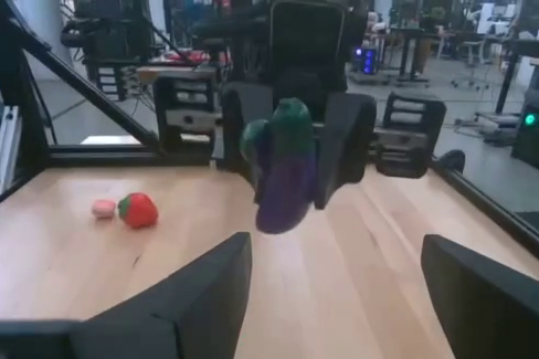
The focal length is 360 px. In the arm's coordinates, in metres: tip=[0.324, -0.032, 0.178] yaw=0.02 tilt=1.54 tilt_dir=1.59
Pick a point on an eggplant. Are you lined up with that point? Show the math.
Eggplant: pixel (283, 166)
Going straight down, the gripper lands: below the picture
Gap right in the picture ≈ -0.017 m
Gap up in the picture ≈ 0.048 m
Picture right, in the arm's axes = (cos(yaw), sin(yaw)) = (cos(0.02), sin(0.02)) = (1.000, 0.020)
Picture up, in the arm's axes = (-sin(yaw), cos(yaw)) = (-0.020, 1.000)
Move = gap right × picture right + gap up × picture up = -0.017 × (1.000, 0.020) + 0.048 × (-0.020, 1.000) = (-0.018, 0.048) m
Goal = tip + move = (0.324, -0.032) + (-0.018, 0.048) = (0.306, 0.016) m
Distance to move = √((-0.018)² + 0.048²) = 0.051 m
Lined up (within 0.02 m)? 0.051 ≥ 0.02, so no
